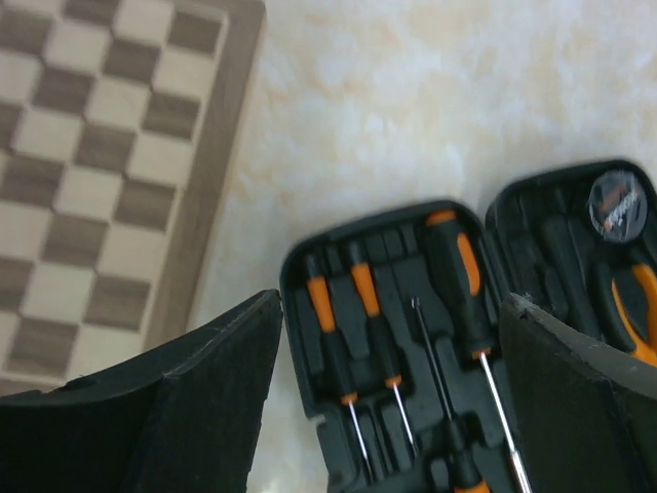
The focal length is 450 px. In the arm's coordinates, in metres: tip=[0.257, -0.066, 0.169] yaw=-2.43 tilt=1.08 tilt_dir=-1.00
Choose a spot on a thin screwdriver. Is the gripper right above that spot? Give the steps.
Thin screwdriver: at (316, 285)
Spot straight below the gripper: (333, 318)
Offset right in the picture ~ -0.011 m
Offset up in the picture ~ 0.020 m
Picture right, in the arm's axes = (cos(yaw), sin(yaw)) = (cos(-2.43), sin(-2.43)) = (-0.757, -0.653)
Picture up, in the arm's axes = (-sin(yaw), cos(yaw)) = (0.653, -0.757)
Move = offset right * picture right + offset up * picture up = -0.011 * (-0.757, -0.653) + 0.020 * (0.653, -0.757) = (0.021, -0.008) m
New position = tip + move = (0.257, -0.066) + (0.021, -0.008) = (0.278, -0.074) m
Distance to move = sqrt(0.021**2 + (-0.008)**2) = 0.022 m
Lined up (within 0.02 m)? 0.022 >= 0.02, so no
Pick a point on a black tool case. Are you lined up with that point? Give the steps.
Black tool case: at (531, 267)
Spot straight below the gripper: (333, 318)
Offset right in the picture ~ 0.142 m
Offset up in the picture ~ 0.037 m
Picture right, in the arm's axes = (cos(yaw), sin(yaw)) = (cos(-2.43), sin(-2.43)) = (-0.757, -0.653)
Picture up, in the arm's axes = (-sin(yaw), cos(yaw)) = (0.653, -0.757)
Move = offset right * picture right + offset up * picture up = 0.142 * (-0.757, -0.653) + 0.037 * (0.653, -0.757) = (-0.083, -0.121) m
New position = tip + move = (0.257, -0.066) + (-0.083, -0.121) = (0.174, -0.187) m
Distance to move = sqrt((-0.083)**2 + (-0.121)**2) = 0.147 m
Lined up (within 0.02 m)? 0.147 >= 0.02, so no
